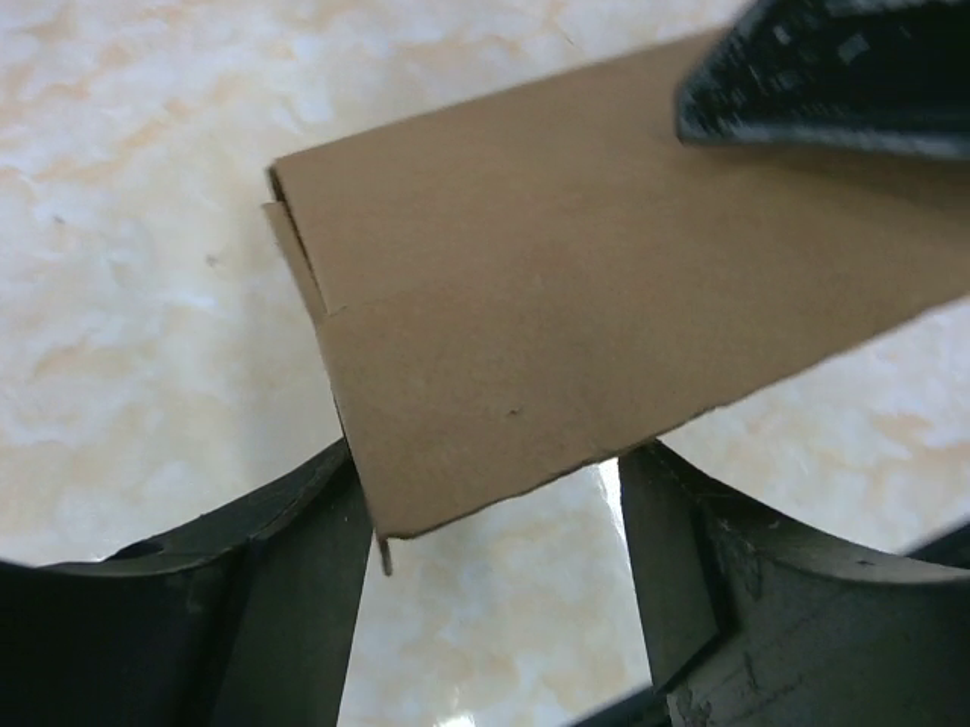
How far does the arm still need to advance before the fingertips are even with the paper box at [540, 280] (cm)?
0.8cm
